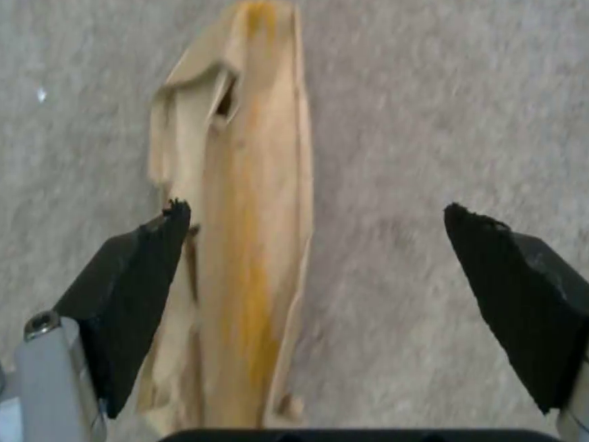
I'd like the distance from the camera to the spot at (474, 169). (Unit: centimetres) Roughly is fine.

23 cm.

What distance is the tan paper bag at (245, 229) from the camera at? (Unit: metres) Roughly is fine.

0.16 m.

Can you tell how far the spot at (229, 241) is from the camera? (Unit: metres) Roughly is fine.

0.16 m.

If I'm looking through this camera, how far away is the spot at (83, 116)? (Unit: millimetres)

183 mm.

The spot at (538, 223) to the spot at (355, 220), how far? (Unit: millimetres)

140 mm.

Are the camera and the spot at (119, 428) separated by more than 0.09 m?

Yes.

